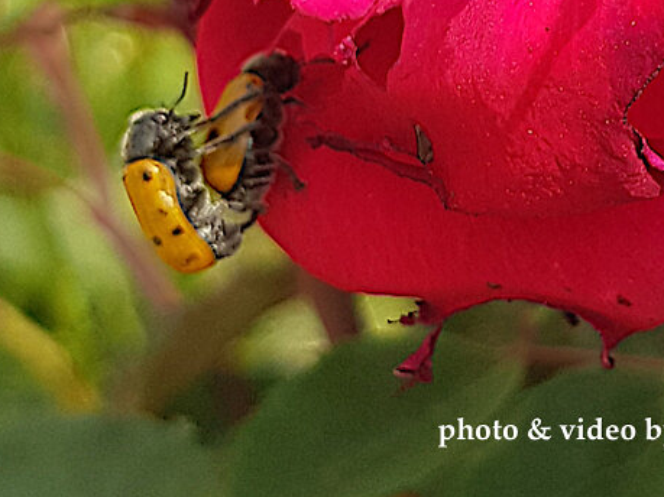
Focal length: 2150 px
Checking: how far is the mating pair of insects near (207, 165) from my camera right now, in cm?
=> 13.3 centimeters.
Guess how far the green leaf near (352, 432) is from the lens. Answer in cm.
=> 14.9 centimeters.
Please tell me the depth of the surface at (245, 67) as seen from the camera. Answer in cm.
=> 12.1 centimeters.
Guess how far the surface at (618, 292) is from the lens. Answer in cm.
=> 11.2 centimeters.
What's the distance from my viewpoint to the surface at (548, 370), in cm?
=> 15.0 centimeters.
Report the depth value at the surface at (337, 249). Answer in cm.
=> 11.8 centimeters.
